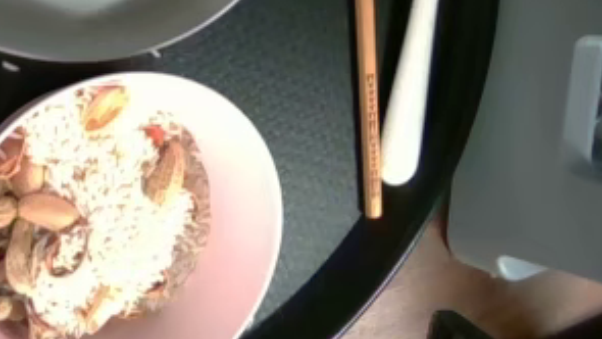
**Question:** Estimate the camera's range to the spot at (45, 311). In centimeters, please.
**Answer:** ~22.1 centimeters.

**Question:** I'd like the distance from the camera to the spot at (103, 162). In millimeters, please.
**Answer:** ~230 millimeters.

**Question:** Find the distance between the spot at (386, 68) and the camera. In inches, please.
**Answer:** ~12.7 inches.

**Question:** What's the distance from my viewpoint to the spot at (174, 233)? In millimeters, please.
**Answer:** ~252 millimeters.

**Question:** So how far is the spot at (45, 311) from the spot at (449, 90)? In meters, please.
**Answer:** ~0.218 meters.

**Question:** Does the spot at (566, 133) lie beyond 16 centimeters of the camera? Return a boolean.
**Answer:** True

